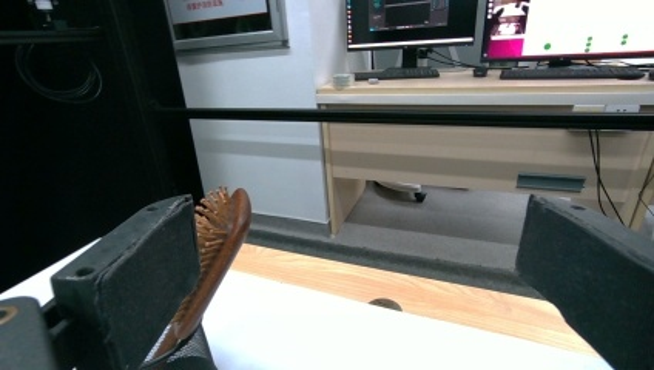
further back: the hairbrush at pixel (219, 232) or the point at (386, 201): point at (386, 201)
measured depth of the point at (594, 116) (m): 0.9
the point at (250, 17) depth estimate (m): 1.4
